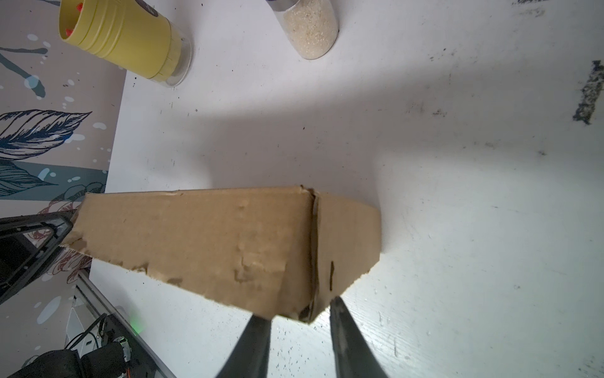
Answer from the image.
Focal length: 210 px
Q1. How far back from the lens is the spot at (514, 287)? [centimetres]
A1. The camera is 18.0 centimeters from the spot at (514, 287).

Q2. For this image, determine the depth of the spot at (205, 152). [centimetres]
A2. Around 38.1 centimeters.

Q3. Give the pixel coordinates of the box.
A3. (212, 238)

